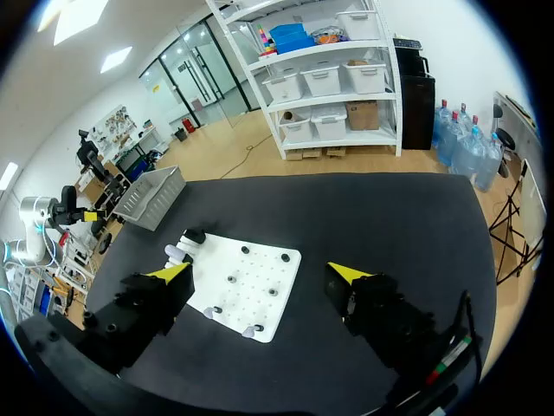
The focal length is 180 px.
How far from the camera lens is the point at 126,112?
302.4cm

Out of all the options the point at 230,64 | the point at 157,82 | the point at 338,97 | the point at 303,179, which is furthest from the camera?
the point at 157,82

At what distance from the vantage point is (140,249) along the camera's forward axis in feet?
1.53

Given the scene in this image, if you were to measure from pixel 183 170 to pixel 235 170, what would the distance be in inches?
45.19

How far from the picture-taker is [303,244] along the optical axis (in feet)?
0.99

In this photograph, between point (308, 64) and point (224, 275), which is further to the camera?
point (308, 64)

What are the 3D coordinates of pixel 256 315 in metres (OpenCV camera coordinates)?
(-0.014, 0.172, 0.239)

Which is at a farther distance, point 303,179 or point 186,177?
point 186,177

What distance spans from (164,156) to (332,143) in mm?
3721

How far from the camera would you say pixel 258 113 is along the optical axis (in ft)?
10.25

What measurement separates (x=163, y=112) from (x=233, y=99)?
2.17 m

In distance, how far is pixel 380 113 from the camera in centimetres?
138.7

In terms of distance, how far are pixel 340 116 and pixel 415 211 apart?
1.30 metres

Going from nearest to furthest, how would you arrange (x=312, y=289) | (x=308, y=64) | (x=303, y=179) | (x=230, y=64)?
(x=312, y=289)
(x=303, y=179)
(x=308, y=64)
(x=230, y=64)

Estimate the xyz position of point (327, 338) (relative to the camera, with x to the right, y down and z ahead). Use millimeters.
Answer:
(83, 182, 185)

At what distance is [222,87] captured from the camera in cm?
307.5

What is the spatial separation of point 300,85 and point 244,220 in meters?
1.36

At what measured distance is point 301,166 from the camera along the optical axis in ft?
5.45

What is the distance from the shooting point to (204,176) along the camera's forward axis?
221.6cm

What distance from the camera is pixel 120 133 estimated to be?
2.99 meters

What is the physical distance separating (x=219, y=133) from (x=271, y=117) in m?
1.87

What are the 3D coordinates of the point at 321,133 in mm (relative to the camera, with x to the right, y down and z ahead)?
(483, -601, 1462)

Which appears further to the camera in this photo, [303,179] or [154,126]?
[154,126]
